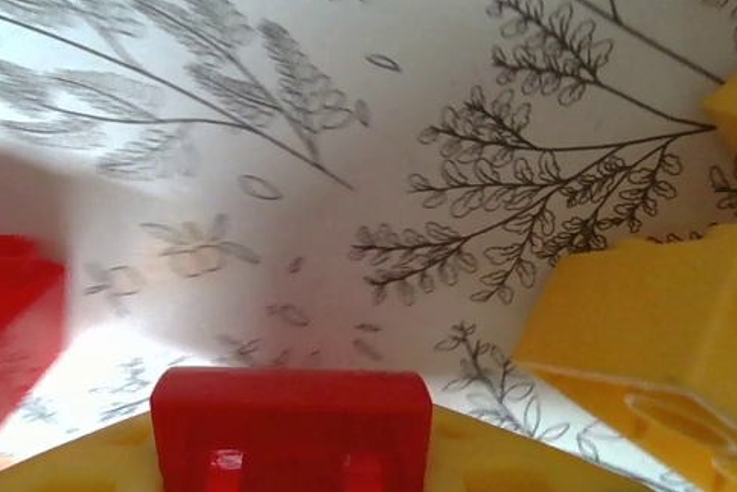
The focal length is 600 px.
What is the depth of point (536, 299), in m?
0.097
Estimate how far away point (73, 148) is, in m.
0.098
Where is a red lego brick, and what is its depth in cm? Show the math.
Location: (296, 468)
Edge pixels: (162, 471), (424, 471)
Size in the image = 424 - 162 = 262 px
Real size ≈ 3.1 cm
Depth = focal length * real size / size in the image = 600 * 3.1 / 262 = 7.1 cm
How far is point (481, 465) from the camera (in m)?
0.071
